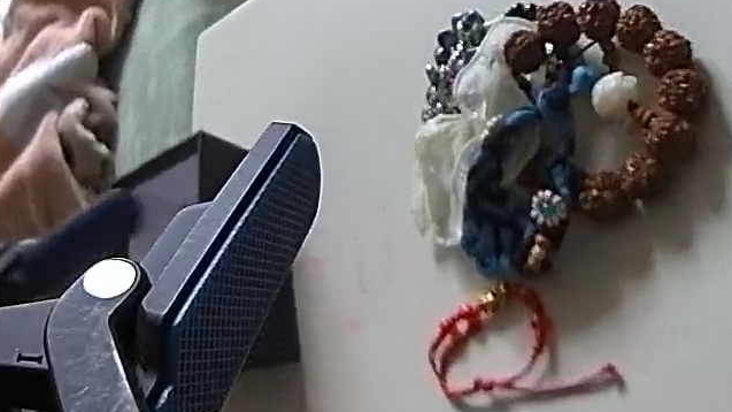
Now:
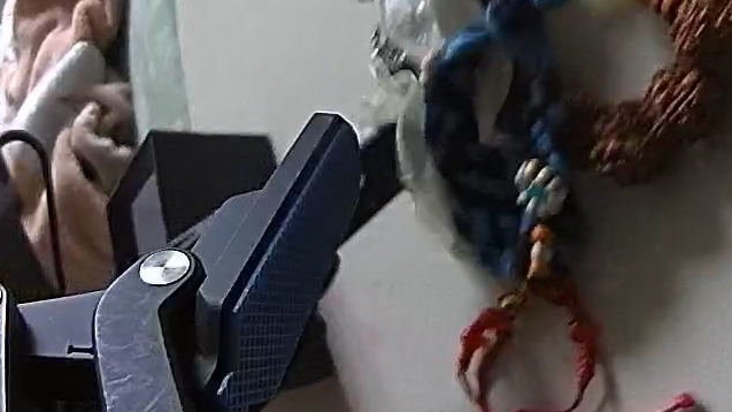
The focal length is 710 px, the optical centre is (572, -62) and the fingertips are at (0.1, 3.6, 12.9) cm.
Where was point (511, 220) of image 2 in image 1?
[510, 233]
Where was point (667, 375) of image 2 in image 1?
[596, 354]
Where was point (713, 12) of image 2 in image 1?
[672, 125]
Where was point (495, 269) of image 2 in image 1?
[491, 268]
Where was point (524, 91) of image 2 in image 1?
[551, 149]
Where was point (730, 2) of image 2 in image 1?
[683, 122]
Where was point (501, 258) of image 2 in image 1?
[498, 259]
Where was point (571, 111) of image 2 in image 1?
[572, 168]
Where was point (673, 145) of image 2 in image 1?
[630, 201]
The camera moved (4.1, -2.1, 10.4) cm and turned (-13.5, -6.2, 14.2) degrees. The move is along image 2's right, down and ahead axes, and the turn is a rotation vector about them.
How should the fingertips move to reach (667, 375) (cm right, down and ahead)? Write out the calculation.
Same point in image 1: (596, 354)
Lens distortion: noticeable, but triangulation still works here
With the camera's turn undone = (596, 354) rotated by (13.5, 6.2, -14.2) degrees = (741, 134)
Shift in y = 134 - 375 = -241 px
Pixels from centre = 134 - (-62) = 196 px
Depth = (focal length * move down - pixels from centre * move ahead) / shift = (710 * (-2.1) - 196 * 10.4) / (-241) = (-1491 - 2038.4) / (-241) = -3529.4 / (-241) = 14.6 cm
Right of the camera ~ 2.3 cm
Down from the camera ~ 10.5 cm
From the fingertips = (right, down, depth) - fingertips = (2.3, 10.5, 14.6) - (0.1, 3.6, 12.9) = (2.2, 6.9, 1.7) cm
Between the fingers? no
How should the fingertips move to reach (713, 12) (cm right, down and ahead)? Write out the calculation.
Same point in image 1: (672, 125)
Lens distortion: small
With the camera's turn undone = (672, 125) rotated by (13.5, 6.2, -14.2) degrees = (770, -82)
Shift in y = -82 - 12 = -94 px
Pixels from centre = -82 - (-62) = -20 px
Depth = (focal length * move down - pixels from centre * move ahead) / shift = (710 * (-2.1) - (-20) * 10.4) / (-94) = (-1491 - (-208)) / (-94) = -1283 / (-94) = 13.6 cm
Right of the camera = (x - centre x) * depth / focal length = (713 - 572) * 13.6 / 710 = 2.7 cm
Down from the camera = (y - centre y) * depth / focal length = (12 - (-62)) * 13.6 / 710 = 1.4 cm
From the fingertips = (right, down, depth) - fingertips = (2.7, 1.4, 13.6) - (0.1, 3.6, 12.9) = (2.6, -2.2, 0.7) cm
Between the fingers? no
